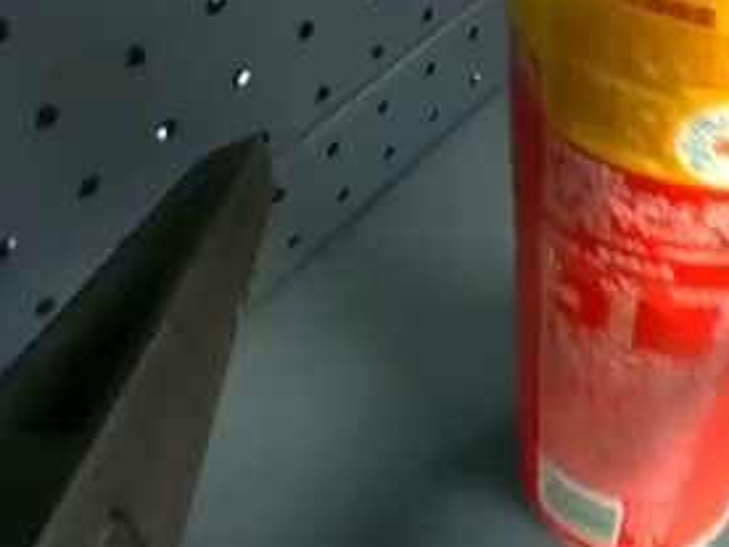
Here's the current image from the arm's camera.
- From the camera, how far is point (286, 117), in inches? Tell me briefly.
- From the viewpoint of this photo, point (286, 117) is 10.8 inches away.
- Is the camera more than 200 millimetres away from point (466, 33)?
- yep
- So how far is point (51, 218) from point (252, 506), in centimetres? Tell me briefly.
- The distance separating point (51, 218) and point (252, 506) is roughly 9.6 centimetres.
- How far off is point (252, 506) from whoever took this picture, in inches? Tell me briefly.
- Along the camera's viewing axis, point (252, 506) is 10.3 inches out.
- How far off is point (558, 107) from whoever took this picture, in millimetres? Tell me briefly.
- In this image, the depth of point (558, 107) is roughly 120 millimetres.
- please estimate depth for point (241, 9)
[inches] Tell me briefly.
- The z-distance from the camera to point (241, 9) is 9.5 inches.
